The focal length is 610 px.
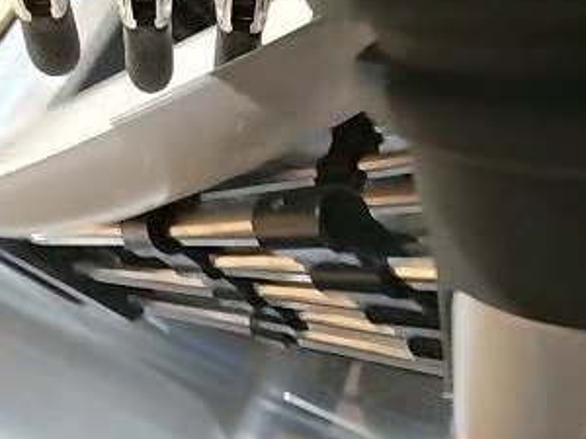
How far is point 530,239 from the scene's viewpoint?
6.7 cm

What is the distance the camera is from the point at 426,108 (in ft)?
0.207

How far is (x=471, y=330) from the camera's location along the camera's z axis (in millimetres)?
80

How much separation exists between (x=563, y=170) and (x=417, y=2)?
20 mm

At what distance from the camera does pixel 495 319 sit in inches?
2.98

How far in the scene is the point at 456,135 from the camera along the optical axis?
63 mm

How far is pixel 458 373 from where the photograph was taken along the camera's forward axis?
0.087 metres

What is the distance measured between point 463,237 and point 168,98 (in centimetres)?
7.3

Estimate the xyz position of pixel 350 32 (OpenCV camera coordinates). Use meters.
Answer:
(0.008, -0.029, 0.097)

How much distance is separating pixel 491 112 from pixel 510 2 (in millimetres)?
10

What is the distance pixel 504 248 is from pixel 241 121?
2.35 inches

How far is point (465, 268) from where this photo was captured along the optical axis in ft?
0.243

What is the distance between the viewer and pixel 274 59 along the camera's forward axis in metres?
0.108

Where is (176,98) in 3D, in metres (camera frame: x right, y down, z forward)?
(-0.023, -0.025, 0.121)

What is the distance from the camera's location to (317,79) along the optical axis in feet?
0.345

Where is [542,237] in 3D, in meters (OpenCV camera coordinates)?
(0.024, 0.002, 0.066)
